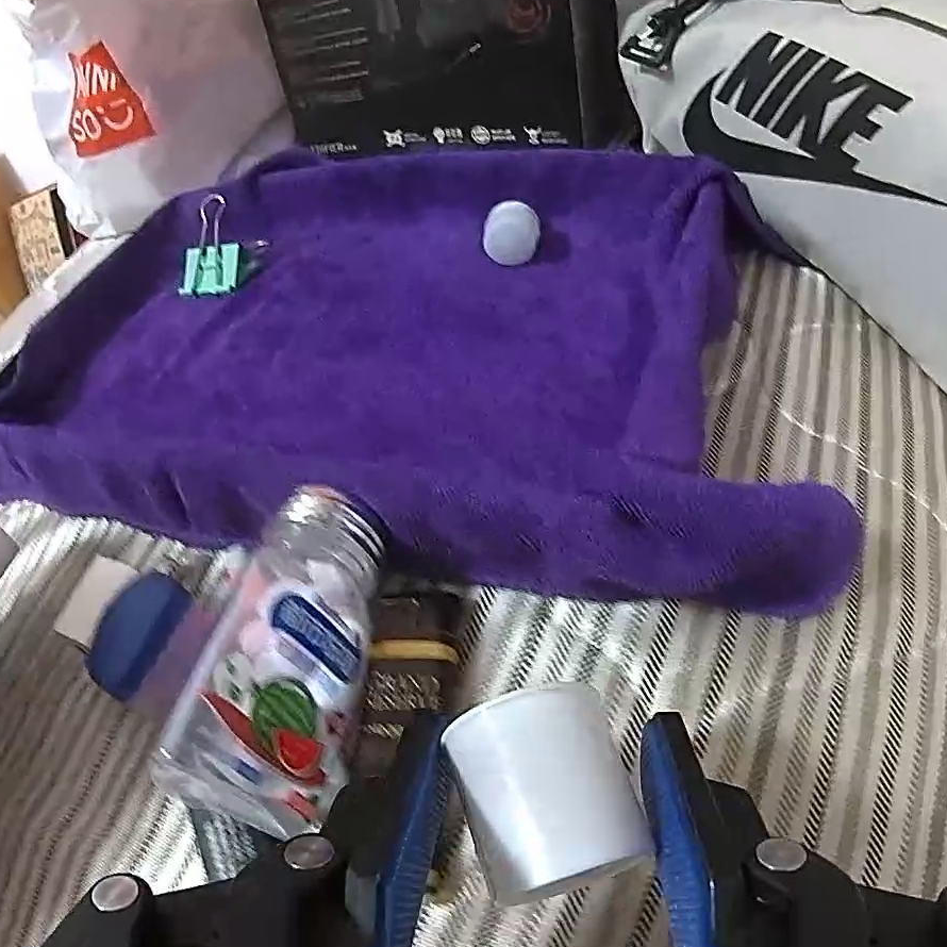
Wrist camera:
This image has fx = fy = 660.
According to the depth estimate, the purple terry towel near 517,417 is two hundred eight millimetres from the camera.
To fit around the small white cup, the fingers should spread twenty-six millimetres.
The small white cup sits ninety-four millimetres from the camera.
